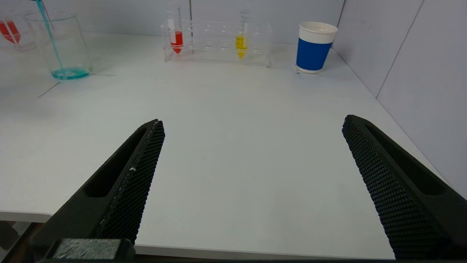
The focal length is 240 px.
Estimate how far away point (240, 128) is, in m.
0.35
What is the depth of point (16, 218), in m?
0.23
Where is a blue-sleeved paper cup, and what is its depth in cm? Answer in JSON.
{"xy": [316, 34], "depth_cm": 45.7}
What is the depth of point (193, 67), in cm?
50.9
